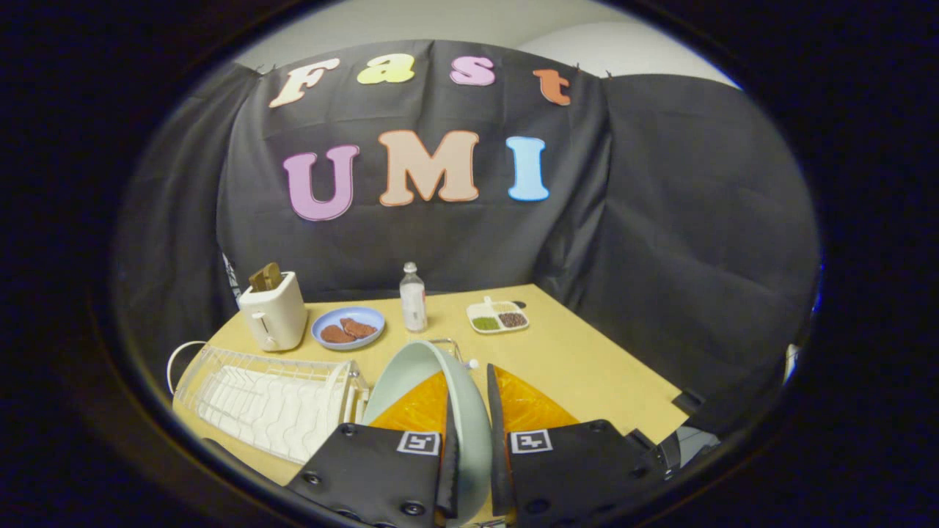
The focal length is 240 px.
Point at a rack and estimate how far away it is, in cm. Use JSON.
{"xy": [298, 398], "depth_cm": 30.1}
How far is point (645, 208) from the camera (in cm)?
79.5
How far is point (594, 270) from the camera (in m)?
1.04
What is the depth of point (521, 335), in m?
0.59
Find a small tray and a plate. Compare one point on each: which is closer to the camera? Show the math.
Small tray: pixel (490, 309), depth ≈ 70.4 cm
Plate: pixel (363, 314), depth ≈ 62.8 cm
Compare the depths: 62.8 < 70.4
Answer: plate
